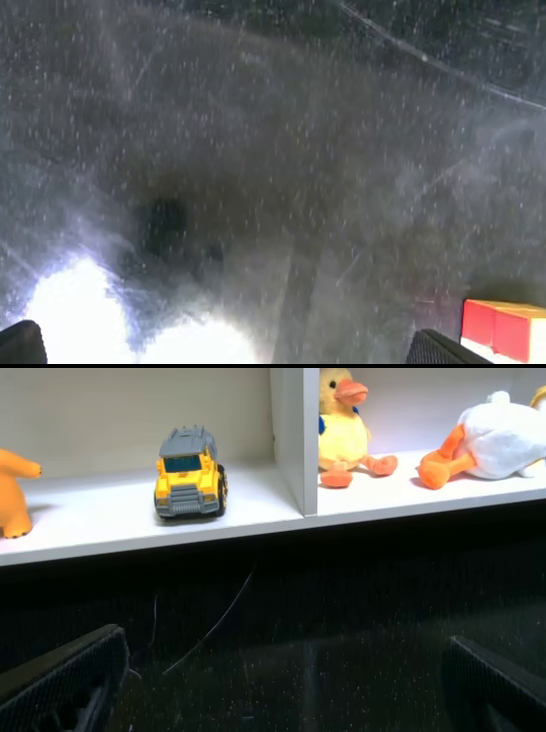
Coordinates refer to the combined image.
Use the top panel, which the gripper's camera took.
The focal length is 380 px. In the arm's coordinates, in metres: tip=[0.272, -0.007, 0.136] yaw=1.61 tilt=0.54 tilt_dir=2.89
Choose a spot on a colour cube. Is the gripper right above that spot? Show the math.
Colour cube: at (539, 340)
Going straight down, the gripper lands at: (191, 270)
Error right in the picture ~ 0.186 m
Error up in the picture ~ -0.031 m
Picture right, in the arm's axes = (cos(yaw), sin(yaw)) = (cos(1.61), sin(1.61)) = (-0.039, 0.999)
Picture up, in the arm's axes = (-sin(yaw), cos(yaw)) = (-0.999, -0.039)
Move = error right * picture right + error up * picture up = 0.186 * (-0.039, 0.999) + (-0.031) * (-0.999, -0.039) = (0.024, 0.187) m
Goal = tip + move = (0.272, -0.007) + (0.024, 0.187) = (0.296, 0.180) m
Distance to move = sqrt(0.024**2 + 0.187**2) = 0.189 m
Lined up (within 0.02 m)? 0.189 >= 0.02, so no
